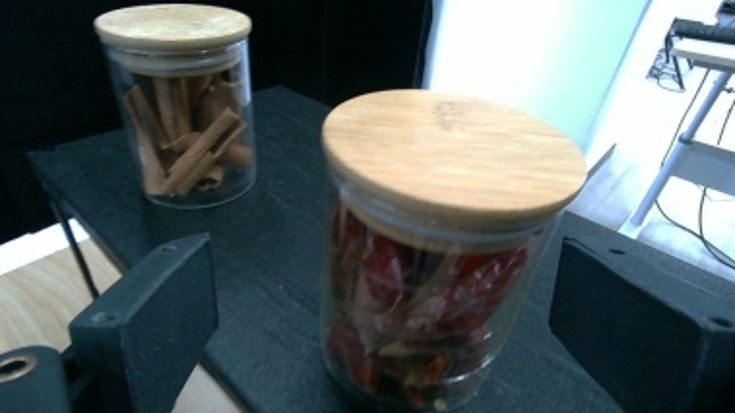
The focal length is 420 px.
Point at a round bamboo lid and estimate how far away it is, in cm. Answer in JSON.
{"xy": [445, 154], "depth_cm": 10.4}
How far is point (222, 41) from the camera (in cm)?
18.1
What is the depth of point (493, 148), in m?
0.108
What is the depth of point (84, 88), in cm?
109.5
